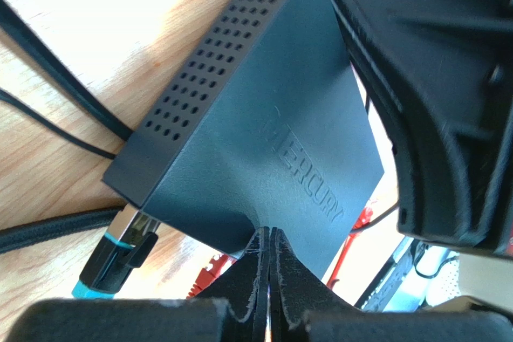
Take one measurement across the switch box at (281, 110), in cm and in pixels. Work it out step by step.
Physical size ≈ 10.0 cm
Opposite edges: (203, 242), (335, 20)
Size in the image = sqrt((335 - 203)^2 + (242 - 20)^2) = 258 px
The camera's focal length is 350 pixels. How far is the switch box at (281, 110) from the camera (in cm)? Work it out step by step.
Distance = focal length * physical size / size in the image = 350 * 10.0 / 258 = 13.6 cm
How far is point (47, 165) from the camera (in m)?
0.105
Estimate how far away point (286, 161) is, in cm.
14.6
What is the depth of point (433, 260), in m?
0.659
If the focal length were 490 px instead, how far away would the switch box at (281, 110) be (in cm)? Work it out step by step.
Distance = focal length * physical size / size in the image = 490 * 10.0 / 258 = 19.0 cm
